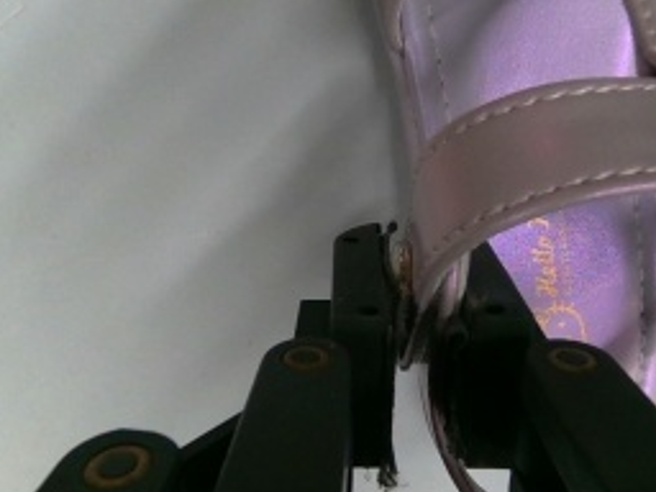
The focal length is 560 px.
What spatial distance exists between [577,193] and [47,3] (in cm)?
12.0

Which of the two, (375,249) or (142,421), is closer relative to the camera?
(375,249)

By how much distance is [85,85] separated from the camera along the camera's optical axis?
0.13m

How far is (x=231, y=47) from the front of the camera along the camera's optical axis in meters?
0.12

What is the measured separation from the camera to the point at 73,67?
5.06 inches

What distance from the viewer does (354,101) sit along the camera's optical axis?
0.415ft

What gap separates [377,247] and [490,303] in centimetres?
2.5

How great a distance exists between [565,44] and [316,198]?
62 millimetres

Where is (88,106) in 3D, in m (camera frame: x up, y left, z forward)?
(0.032, 0.055, 0.130)

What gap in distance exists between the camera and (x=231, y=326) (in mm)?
142

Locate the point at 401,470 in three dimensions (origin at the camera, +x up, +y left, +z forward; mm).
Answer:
(-61, -20, 149)

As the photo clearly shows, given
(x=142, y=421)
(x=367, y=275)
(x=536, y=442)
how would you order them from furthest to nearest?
(x=142, y=421) → (x=367, y=275) → (x=536, y=442)

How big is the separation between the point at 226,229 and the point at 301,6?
0.176 feet

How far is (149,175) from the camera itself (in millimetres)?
134

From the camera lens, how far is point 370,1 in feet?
0.38

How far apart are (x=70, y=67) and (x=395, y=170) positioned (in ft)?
0.25

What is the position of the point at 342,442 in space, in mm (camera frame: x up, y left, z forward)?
(-21, -2, 59)

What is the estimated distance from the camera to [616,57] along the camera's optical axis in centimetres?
10.2

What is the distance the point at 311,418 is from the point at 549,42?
83 mm

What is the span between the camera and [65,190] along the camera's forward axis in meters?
0.14

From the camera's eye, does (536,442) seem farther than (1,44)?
No

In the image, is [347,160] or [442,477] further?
[442,477]

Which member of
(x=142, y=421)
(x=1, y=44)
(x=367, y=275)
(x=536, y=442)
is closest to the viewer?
(x=536, y=442)
